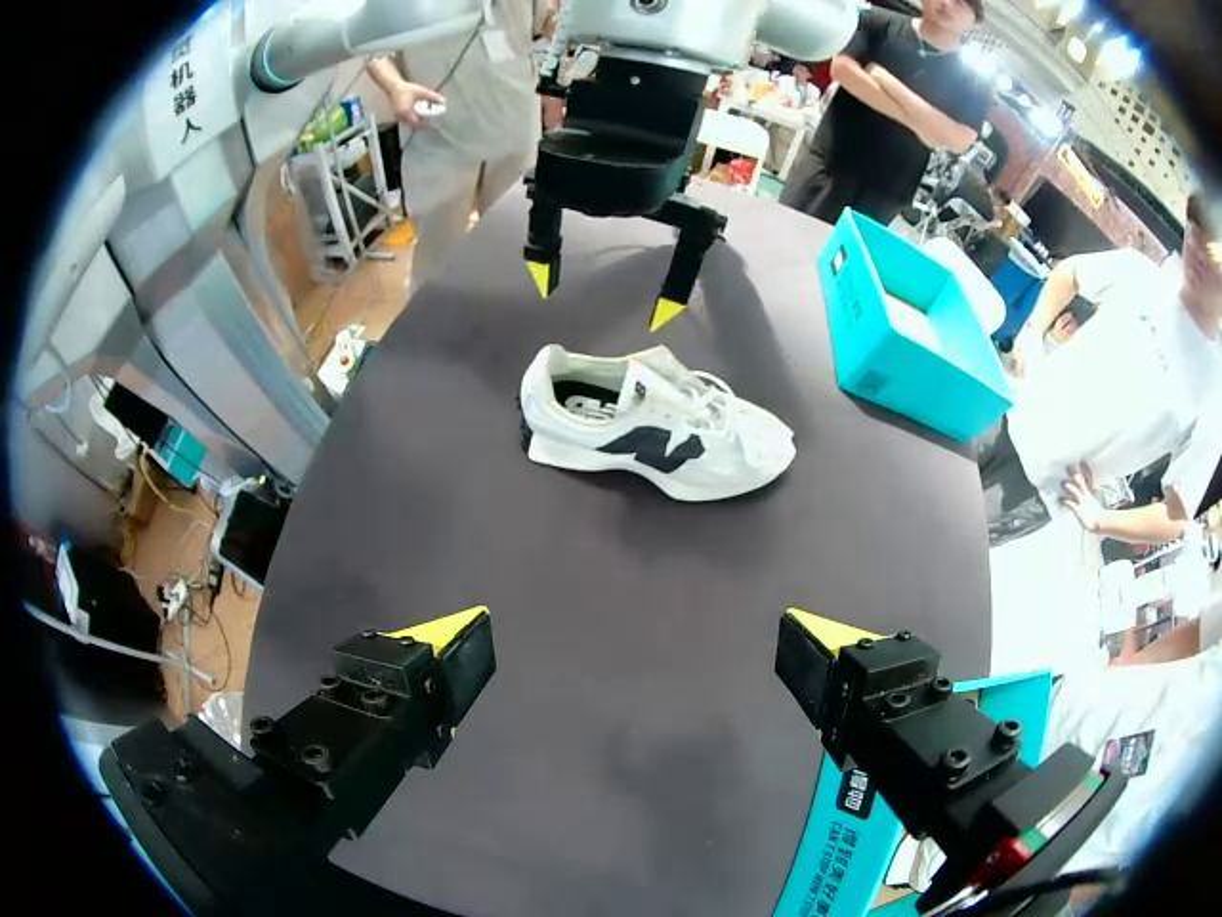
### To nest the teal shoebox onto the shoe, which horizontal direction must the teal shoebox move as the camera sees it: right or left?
left

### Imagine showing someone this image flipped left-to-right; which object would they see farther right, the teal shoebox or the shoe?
the shoe

